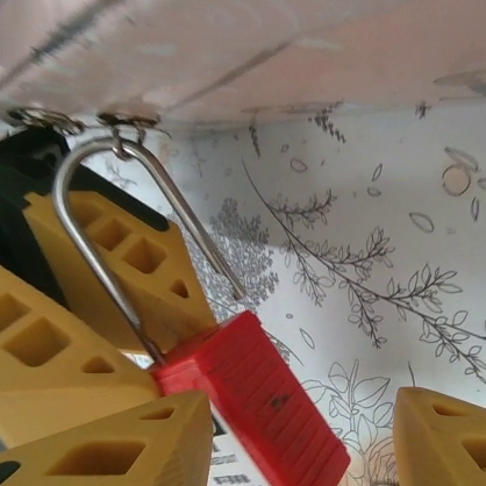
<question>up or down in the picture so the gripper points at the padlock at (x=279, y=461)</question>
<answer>down</answer>
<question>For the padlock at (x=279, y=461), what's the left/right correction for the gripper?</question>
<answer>left by 5 mm</answer>
